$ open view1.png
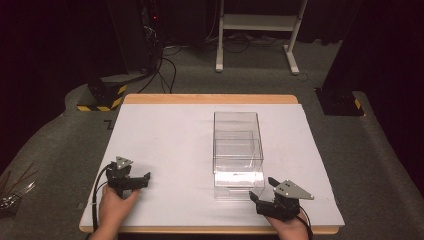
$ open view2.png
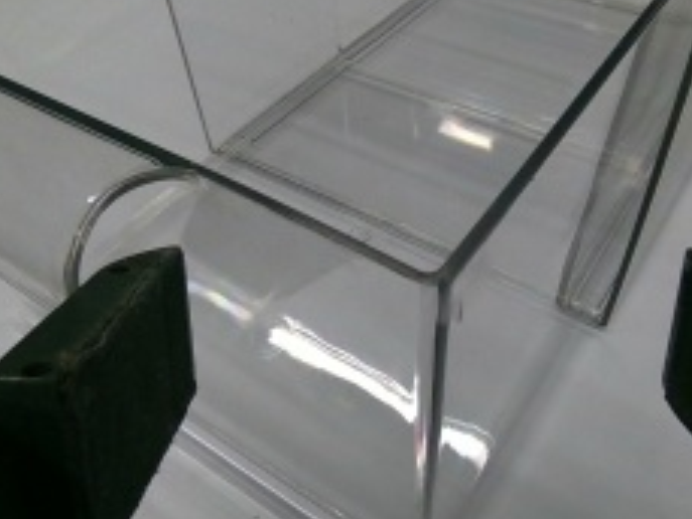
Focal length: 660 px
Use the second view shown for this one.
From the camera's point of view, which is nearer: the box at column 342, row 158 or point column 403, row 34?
The box at column 342, row 158.
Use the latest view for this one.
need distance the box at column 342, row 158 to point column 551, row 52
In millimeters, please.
115 millimetres.
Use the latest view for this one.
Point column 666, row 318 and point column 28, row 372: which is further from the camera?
Point column 666, row 318.
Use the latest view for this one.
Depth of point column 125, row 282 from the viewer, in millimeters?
84 millimetres.
